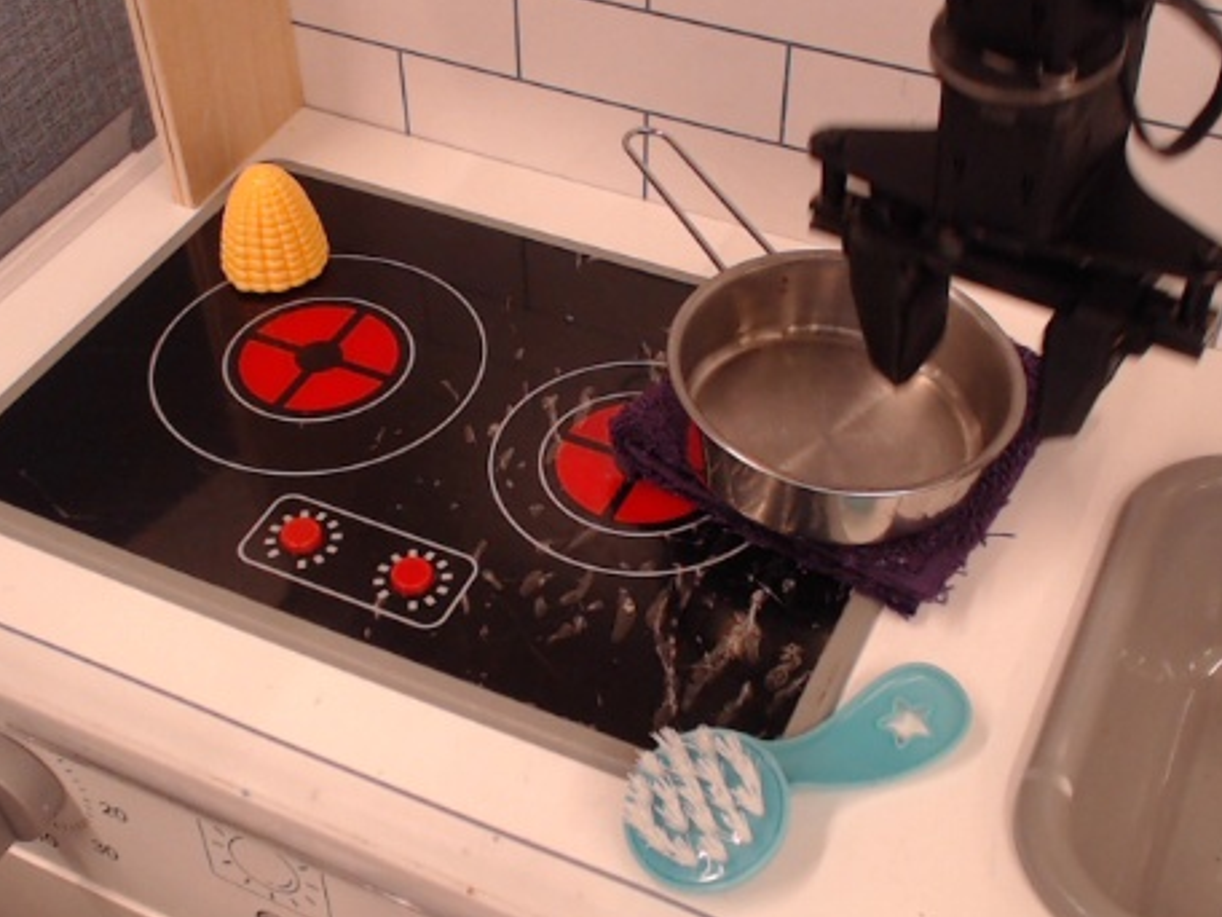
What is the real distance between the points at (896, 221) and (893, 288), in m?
0.017
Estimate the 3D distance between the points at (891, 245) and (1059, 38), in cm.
8.0
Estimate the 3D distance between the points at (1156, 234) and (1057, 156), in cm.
3.4
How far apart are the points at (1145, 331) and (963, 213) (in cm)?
5.0
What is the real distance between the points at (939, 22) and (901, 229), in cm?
6.1
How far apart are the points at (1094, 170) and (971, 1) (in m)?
0.063
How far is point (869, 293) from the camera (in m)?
0.409
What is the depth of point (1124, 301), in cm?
37.2
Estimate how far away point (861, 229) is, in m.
0.398
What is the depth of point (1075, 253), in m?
0.366
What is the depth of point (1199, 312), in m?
0.369
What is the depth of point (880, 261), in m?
0.398
